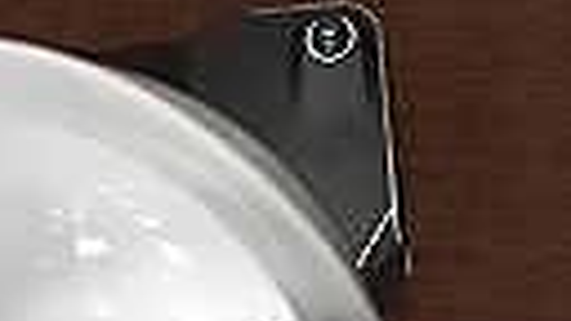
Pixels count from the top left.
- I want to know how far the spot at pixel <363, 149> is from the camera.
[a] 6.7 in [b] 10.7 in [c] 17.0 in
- c
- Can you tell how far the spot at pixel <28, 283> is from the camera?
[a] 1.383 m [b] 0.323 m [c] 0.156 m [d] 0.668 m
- c
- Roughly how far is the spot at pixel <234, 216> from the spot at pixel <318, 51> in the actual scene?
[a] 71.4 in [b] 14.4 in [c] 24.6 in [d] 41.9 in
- b
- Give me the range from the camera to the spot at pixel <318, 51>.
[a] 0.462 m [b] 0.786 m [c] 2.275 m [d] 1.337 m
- a
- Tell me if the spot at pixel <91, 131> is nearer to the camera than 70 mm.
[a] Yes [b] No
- b
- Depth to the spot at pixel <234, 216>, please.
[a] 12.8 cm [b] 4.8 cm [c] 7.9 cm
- a
